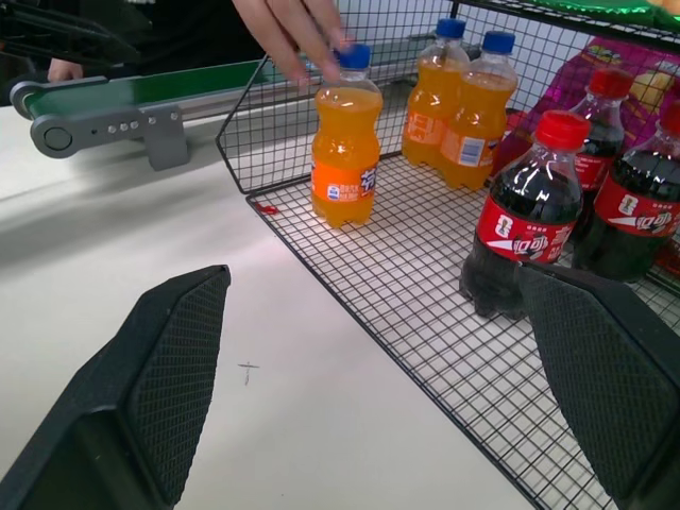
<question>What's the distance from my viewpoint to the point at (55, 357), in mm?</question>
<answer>276</answer>
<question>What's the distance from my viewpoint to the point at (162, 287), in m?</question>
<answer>0.081</answer>
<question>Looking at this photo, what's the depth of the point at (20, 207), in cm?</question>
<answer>39.7</answer>
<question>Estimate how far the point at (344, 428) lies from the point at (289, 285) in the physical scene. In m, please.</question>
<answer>0.128</answer>
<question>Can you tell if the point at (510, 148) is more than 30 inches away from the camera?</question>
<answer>No.</answer>
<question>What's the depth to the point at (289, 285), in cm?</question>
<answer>34.1</answer>
